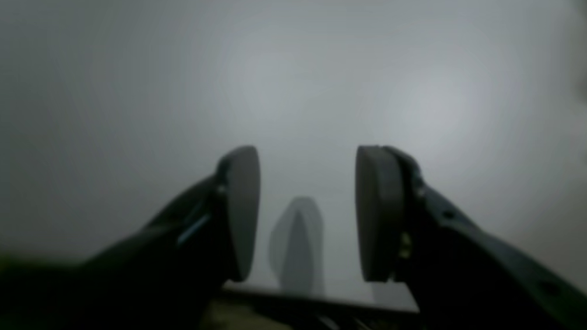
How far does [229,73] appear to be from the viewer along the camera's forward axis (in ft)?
0.569

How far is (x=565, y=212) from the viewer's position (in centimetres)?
15.1

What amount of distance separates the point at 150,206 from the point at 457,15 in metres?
0.192

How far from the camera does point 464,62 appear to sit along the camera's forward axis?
166mm

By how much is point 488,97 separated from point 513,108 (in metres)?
0.014

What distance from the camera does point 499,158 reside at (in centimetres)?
15.8

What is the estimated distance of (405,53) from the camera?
0.169 meters

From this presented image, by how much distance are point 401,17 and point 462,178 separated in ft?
0.303

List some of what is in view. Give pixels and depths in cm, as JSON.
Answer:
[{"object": "bench", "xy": [343, 76], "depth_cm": 17.0}]

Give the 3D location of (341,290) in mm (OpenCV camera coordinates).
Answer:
(24, 63, 155)

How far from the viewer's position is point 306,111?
16.8 centimetres

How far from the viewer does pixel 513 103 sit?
6.36 inches

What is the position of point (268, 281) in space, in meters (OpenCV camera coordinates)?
(-0.012, 0.059, 0.158)

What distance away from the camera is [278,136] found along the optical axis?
0.166m

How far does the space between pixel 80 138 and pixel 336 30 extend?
146 mm
